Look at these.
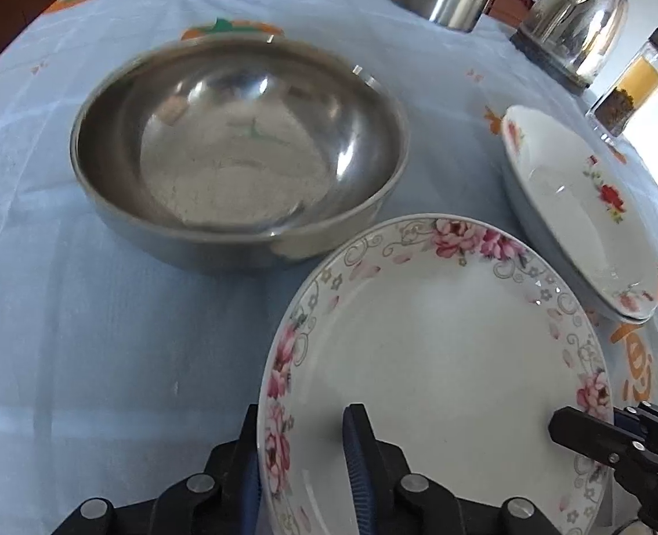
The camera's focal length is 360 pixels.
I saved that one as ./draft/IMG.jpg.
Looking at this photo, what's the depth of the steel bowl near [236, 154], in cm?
14.3
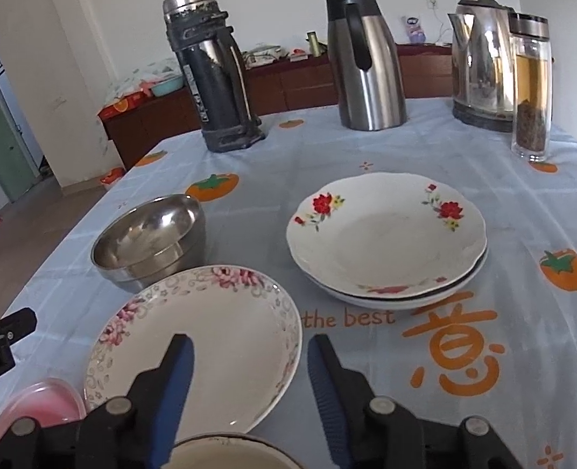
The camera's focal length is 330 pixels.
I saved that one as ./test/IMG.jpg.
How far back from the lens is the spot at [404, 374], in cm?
19.8
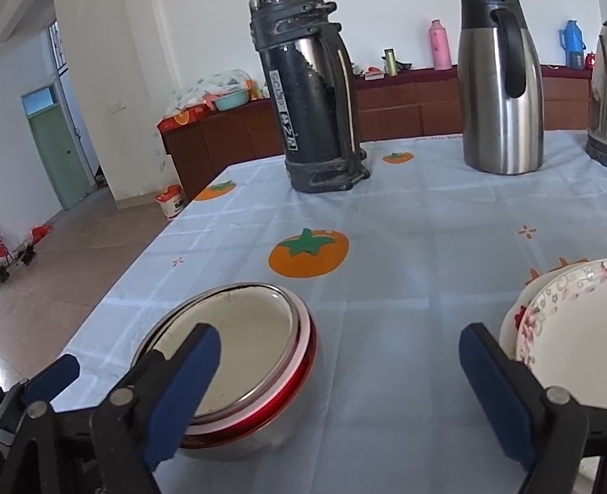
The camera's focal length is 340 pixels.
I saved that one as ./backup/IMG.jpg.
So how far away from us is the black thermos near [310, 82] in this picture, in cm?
40.5
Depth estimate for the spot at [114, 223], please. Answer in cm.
334.1
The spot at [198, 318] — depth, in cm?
22.3
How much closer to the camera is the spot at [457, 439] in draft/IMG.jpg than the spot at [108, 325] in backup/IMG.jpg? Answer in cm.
21.2
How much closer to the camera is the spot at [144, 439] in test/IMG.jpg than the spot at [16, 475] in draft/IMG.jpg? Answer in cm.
2.5
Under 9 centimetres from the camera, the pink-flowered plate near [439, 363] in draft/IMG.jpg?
No.
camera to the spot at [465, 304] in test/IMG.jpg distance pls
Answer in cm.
23.0
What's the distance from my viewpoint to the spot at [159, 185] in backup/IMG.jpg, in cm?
331.4
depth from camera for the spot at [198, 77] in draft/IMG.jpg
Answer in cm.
13.9
